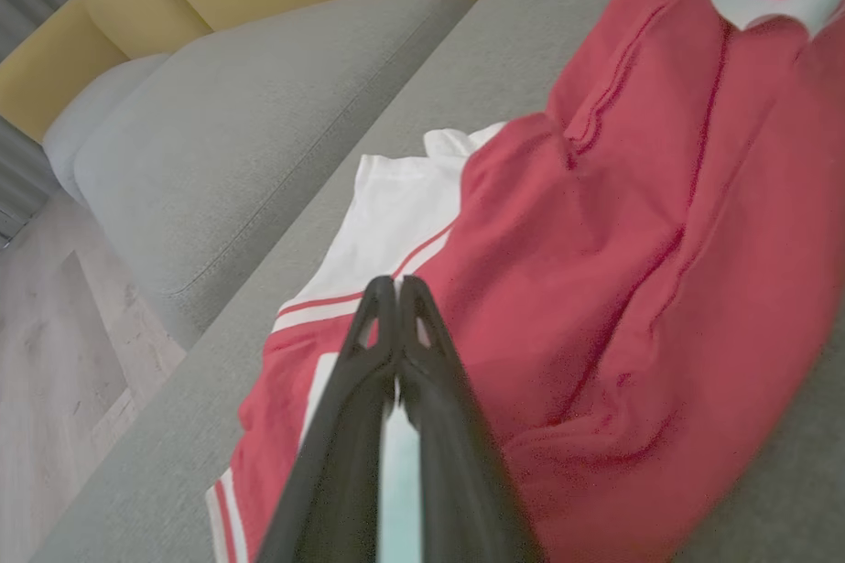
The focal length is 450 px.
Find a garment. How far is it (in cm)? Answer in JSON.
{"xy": [633, 224], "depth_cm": 14.2}
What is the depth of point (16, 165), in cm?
268.3
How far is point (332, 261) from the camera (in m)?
0.236
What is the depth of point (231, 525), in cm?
17.4
